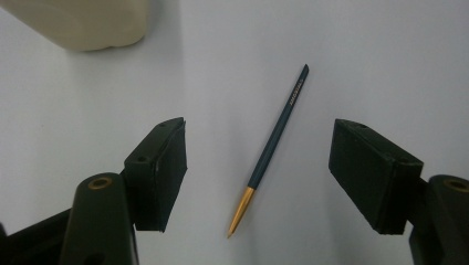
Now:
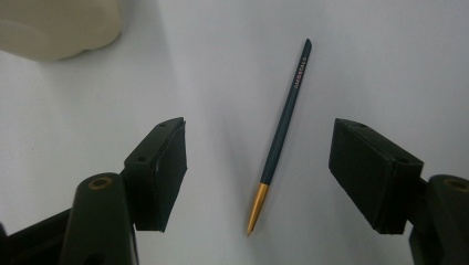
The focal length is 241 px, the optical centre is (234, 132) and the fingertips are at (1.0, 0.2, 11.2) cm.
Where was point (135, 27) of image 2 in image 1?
[158, 33]
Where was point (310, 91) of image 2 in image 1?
[303, 108]
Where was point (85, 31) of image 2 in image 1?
[115, 28]
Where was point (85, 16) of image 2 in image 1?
[118, 14]
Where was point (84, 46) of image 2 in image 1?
[110, 43]
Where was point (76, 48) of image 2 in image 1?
[103, 43]
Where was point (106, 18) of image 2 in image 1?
[134, 19]
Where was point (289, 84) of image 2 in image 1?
[285, 99]
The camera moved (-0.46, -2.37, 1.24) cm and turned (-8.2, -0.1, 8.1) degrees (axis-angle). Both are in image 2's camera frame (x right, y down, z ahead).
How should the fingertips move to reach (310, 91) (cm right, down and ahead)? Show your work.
Match in image 1: (303, 108)
Lens distortion: small
Without the rotation = (303, 108) rotated by (8.2, 0.1, -8.1) degrees = (299, 63)
Parallax in y = 63 - 91 = -28 px
Pixels from centre = 63 - 132 = -69 px
Depth = (focal length * move down - pixels from centre * move ahead) / parallax = (241 * (-2.37) - (-69) * 1.24) / (-28) = (-571.17 - (-85.56)) / (-28) = -485.61 / (-28) = 17.3 cm
Right of the camera = (x - centre x) * depth / focal length = (310 - 234) * 17.3 / 241 = 5.5 cm
Down from the camera = (y - centre y) * depth / focal length = (91 - 132) * 17.3 / 241 = -2.9 cm
From the fingertips = (right, down, depth) - fingertips = (5.5, -2.9, 17.3) - (1.0, 0.2, 11.2) = (4.5, -3.1, 6.1) cm
Between the fingers? no
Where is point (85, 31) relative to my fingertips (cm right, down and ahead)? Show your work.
Match in image 1: (115, 28)
Lens distortion: small
Without the rotation = (115, 28) rotated by (8.2, 0.1, -8.1) degrees = (90, 4)
Parallax in y = 4 - 31 = -27 px
Pixels from centre = 4 - 132 = -128 px
Depth = (focal length * move down - pixels from centre * move ahead) / parallax = (241 * (-2.37) - (-128) * 1.24) / (-27) = (-571.17 - (-158.72)) / (-27) = -412.45 / (-27) = 15.3 cm
Right of the camera ~ -9.6 cm
Down from the camera ~ -6.5 cm
From the fingertips = (right, down, depth) - fingertips = (-9.6, -6.5, 15.3) - (1.0, 0.2, 11.2) = (-10.6, -6.7, 4.1) cm
Between the fingers? no
